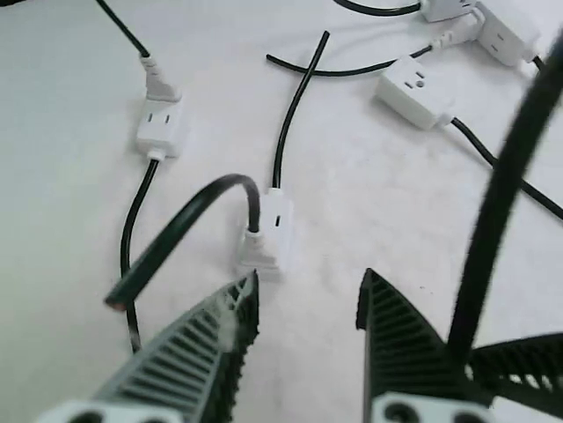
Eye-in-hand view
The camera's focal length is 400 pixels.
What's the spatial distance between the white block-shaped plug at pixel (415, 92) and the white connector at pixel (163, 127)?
Approximately 17.3 centimeters
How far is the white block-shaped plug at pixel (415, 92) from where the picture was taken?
Approximately 27.1 centimeters
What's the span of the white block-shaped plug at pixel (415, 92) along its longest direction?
Approximately 5.6 centimeters
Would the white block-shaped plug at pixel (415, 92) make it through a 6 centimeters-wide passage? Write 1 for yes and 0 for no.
1
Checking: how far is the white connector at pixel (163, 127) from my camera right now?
Approximately 26.9 centimeters
